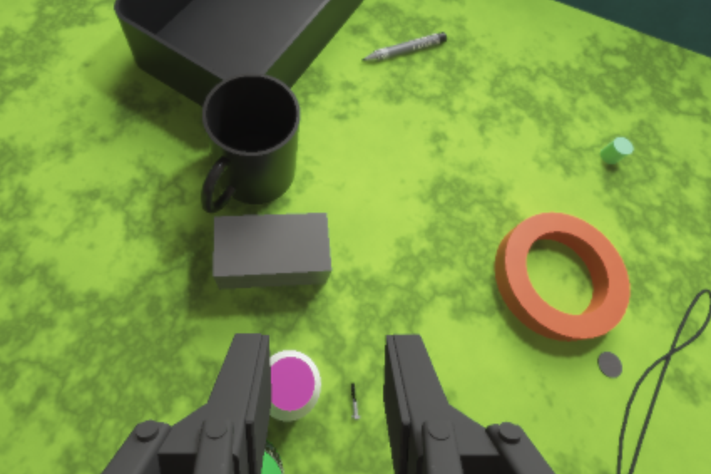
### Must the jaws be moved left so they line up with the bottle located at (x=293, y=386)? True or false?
true

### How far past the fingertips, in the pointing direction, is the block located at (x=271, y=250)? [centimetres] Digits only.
23.4

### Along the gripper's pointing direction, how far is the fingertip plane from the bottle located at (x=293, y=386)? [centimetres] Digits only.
11.5

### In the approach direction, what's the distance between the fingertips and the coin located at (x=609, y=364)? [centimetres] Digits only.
23.1

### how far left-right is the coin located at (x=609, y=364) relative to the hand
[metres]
0.250 to the right

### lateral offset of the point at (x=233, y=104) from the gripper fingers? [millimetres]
84 to the left

